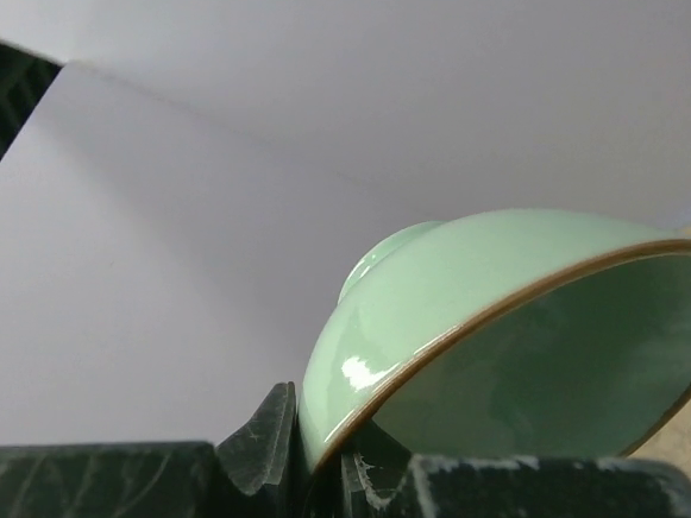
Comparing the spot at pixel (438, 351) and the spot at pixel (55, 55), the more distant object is the spot at pixel (55, 55).
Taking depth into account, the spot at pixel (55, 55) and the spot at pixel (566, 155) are 79.6 centimeters apart.
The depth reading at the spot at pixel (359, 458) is 8.6 centimeters.
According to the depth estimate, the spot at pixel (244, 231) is 79.6 centimeters from the camera.
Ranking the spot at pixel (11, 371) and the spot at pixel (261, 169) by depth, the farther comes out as the spot at pixel (261, 169).
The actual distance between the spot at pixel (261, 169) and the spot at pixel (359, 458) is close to 78.4 centimeters.
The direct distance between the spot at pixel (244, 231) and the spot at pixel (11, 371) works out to 37.2 centimeters.
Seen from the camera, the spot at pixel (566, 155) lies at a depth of 66.6 centimeters.
